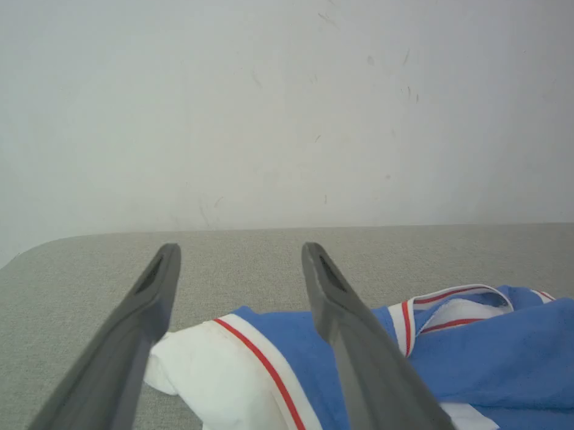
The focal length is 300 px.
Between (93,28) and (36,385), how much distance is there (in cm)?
53.2

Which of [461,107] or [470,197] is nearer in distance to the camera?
[461,107]

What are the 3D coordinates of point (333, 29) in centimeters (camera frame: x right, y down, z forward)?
(7.9, -31.8, 51.7)

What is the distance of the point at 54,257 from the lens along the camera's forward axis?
404mm

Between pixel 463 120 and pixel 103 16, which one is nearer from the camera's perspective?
pixel 103 16

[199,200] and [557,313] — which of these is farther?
[199,200]

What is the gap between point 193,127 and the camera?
55.6 centimetres

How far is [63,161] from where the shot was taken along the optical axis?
54.8 centimetres

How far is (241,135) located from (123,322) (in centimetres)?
54.0

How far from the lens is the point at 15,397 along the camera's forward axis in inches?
8.26

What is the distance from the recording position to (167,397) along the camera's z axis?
0.718 feet

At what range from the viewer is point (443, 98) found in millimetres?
595

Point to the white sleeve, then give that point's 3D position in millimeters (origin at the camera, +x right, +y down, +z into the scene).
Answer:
(211,368), at (-51, 104, 199)

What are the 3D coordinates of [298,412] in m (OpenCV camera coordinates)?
(0.006, 0.120, 0.186)

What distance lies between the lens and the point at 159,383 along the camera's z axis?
221mm

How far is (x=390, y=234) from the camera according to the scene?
47.9 cm

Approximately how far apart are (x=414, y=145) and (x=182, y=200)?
0.485m

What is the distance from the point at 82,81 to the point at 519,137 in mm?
858
